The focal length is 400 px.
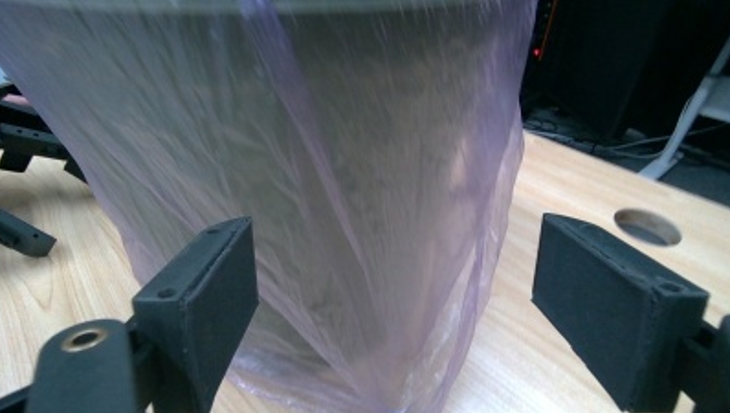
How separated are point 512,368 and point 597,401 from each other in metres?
0.045

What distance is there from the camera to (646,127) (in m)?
1.725

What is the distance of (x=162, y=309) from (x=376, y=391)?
16.4 centimetres

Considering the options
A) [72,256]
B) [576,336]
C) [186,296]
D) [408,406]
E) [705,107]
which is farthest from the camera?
[705,107]

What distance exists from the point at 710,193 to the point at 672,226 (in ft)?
5.152

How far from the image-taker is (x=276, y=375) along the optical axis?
215 mm

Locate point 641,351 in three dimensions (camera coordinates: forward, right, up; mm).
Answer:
(66, 46, -24)

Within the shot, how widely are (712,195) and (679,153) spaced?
0.797 ft

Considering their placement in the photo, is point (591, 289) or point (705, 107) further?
point (705, 107)

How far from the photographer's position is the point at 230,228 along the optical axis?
8.8 cm

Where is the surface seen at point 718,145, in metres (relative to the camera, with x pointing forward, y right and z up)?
(1.646, 1.451, 0.249)

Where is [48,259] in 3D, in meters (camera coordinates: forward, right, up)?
(0.284, -0.229, -0.039)

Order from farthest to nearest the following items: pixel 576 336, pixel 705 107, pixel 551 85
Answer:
pixel 551 85 → pixel 705 107 → pixel 576 336

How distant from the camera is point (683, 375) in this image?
6.4 cm

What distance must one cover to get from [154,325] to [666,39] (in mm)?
1790

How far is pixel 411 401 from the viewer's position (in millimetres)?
211

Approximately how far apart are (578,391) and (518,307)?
0.196 feet

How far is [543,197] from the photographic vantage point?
36.5cm

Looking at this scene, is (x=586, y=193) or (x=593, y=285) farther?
(x=586, y=193)

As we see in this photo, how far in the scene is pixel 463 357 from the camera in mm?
232

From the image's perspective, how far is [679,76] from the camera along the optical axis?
1.552 meters

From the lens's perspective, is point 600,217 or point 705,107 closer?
point 600,217

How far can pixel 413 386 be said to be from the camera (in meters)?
0.217
